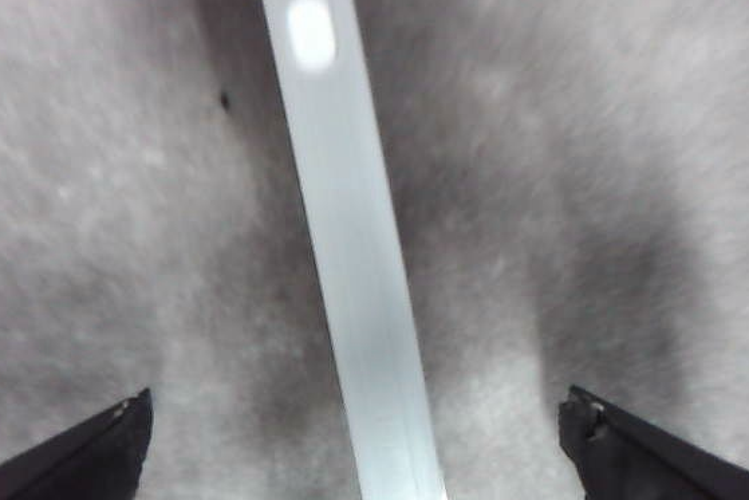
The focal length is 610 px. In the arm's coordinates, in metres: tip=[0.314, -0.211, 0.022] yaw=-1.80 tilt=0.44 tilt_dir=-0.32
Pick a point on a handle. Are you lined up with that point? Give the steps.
Handle: at (357, 313)
Where the gripper would land: (359, 406)
Error right in the image ≈ 0.000 m
Error up in the image ≈ 0.022 m
Image right, in the arm's axes = (cos(yaw), sin(yaw)) = (cos(-1.80), sin(-1.80)) = (-0.227, -0.974)
Image up, in the arm's axes = (-sin(yaw), cos(yaw)) = (0.974, -0.227)
Move = error right × image right + error up × image up = 0.000 × (-0.227, -0.974) + 0.022 × (0.974, -0.227) = (0.021, -0.005) m
Goal = tip + move = (0.314, -0.211) + (0.021, -0.005) = (0.335, -0.216) m
Length of the move = √(0.021² + (-0.005)²) = 0.022 m
Lined up (within 0.02 m)? 0.022 ≥ 0.02, so no
